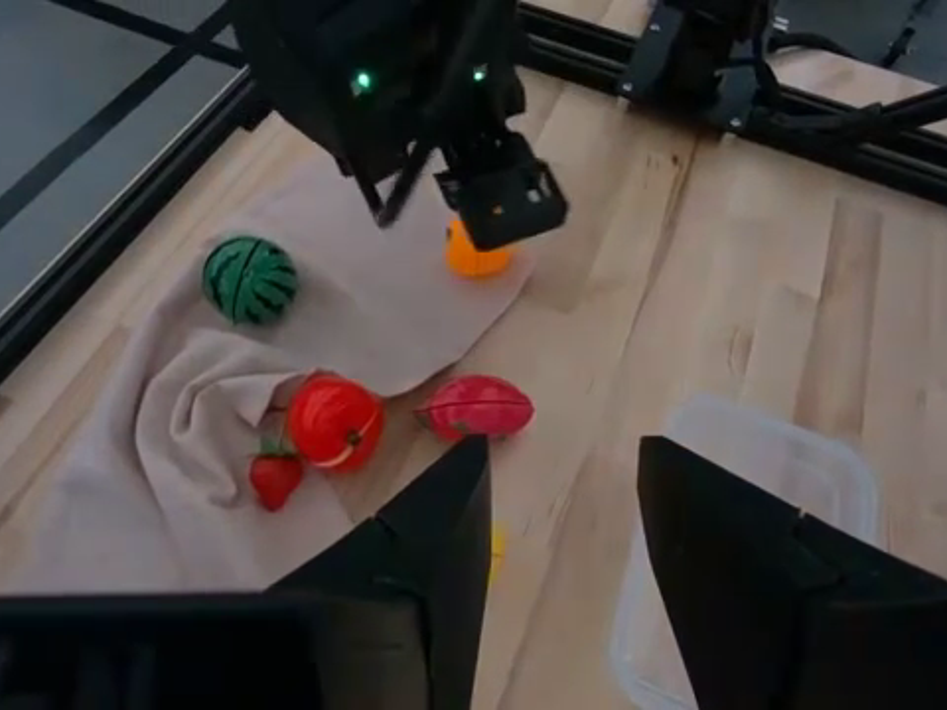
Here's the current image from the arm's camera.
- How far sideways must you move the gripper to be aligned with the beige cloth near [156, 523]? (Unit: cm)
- 22.1cm to the left.
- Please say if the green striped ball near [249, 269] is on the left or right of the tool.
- Left.
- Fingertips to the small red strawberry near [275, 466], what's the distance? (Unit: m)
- Around 0.327m.
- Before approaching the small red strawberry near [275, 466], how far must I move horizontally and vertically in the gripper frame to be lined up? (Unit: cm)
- 15.6cm to the left, then 14.1cm down.
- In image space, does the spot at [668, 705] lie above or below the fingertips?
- Below.
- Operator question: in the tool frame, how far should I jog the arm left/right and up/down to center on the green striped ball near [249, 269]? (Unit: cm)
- 18.7cm to the left, then 3.4cm down.
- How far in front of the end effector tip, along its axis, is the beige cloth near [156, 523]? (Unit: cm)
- Around 22.4cm.
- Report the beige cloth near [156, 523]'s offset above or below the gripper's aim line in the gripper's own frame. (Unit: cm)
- 16.5cm down.
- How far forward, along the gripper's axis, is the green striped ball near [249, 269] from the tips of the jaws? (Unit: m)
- Around 0.329m.
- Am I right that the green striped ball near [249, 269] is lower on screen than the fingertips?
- No.
